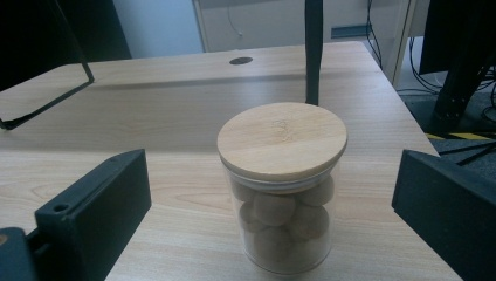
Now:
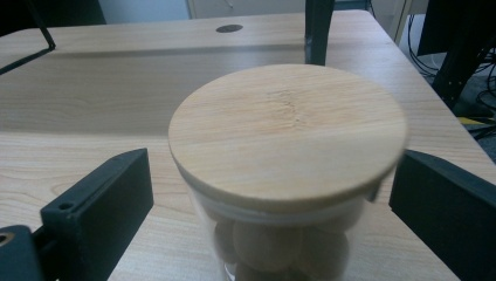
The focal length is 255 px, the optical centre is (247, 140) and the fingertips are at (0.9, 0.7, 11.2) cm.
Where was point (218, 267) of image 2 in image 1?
[243, 239]
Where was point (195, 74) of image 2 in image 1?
[214, 101]
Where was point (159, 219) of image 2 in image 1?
[195, 212]
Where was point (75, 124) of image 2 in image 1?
[121, 144]
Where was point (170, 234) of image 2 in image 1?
[204, 221]
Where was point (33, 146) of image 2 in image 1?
[90, 162]
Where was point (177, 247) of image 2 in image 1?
[210, 230]
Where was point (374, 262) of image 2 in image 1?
[351, 236]
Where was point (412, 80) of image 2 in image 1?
[393, 103]
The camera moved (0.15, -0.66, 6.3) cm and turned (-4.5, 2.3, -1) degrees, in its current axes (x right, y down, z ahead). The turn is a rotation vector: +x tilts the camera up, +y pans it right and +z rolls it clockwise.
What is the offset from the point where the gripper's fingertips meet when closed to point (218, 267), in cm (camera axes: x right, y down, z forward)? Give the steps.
Same point in image 1: (243, 239)
Lens distortion: small
Without the rotation = (243, 239) rotated by (4.5, -2.3, 1) degrees = (231, 217)
Disparity in y = 217 - 267 = -50 px
Pixels from centre = 217 - 140 = 77 px
Depth = (focal length * move down - pixels from centre * move ahead) / disparity = (255 * (-0.66) - 77 * 6.3) / (-50) = (-168.3 - 485.1) / (-50) = -653.4 / (-50) = 13.1 cm
Right of the camera = (x - centre x) * depth / focal length = (218 - 247) * 13.1 / 255 = -1.5 cm
Down from the camera = (y - centre y) * depth / focal length = (267 - 140) * 13.1 / 255 = 6.5 cm
From the fingertips = (right, down, depth) - fingertips = (-1.5, 6.5, 13.1) - (0.9, 0.7, 11.2) = (-2.4, 5.8, 1.9) cm
Would the fingertips close on that exact spot? no
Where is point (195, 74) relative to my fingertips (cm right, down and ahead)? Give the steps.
Same point in image 1: (214, 101)
Lens distortion: small
Without the rotation = (214, 101) rotated by (4.5, -2.3, 1) degrees = (204, 79)
Disparity in x = 204 - 195 = 9 px, too small to triangulate
Depth: about 33.4 cm
Right of the camera = (x - centre x) * depth / focal length = (195 - 247) * 33.4 / 255 = -6.8 cm
Down from the camera = (y - centre y) * depth / focal length = (74 - 140) * 33.4 / 255 = -8.6 cm
From the fingertips = (right, down, depth) - fingertips = (-6.8, -8.6, 33.4) - (0.9, 0.7, 11.2) = (-7.7, -9.3, 22.2) cm
Would the fingertips close on that exact spot? no
